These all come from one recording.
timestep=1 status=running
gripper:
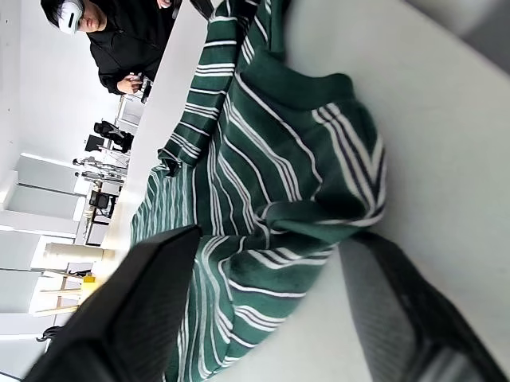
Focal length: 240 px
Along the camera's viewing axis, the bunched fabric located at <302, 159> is 110 mm out.
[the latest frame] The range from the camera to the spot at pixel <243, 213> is 150 mm.
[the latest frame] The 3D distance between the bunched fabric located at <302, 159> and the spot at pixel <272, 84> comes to 56 mm.
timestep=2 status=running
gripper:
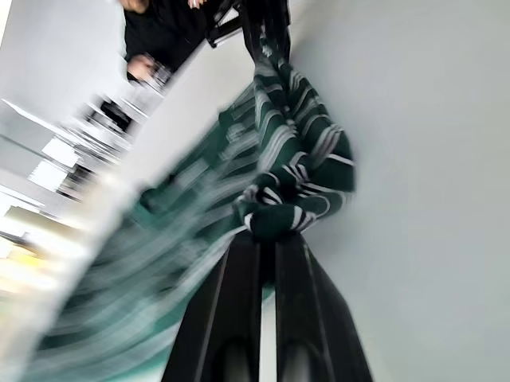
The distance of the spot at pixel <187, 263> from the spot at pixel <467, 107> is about 185 mm.
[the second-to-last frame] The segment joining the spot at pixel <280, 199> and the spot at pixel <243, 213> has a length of 38 mm.
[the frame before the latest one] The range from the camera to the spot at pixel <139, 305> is 60 mm.
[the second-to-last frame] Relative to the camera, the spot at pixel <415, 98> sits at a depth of 95 mm.
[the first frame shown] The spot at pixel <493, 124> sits 76 mm from the camera.
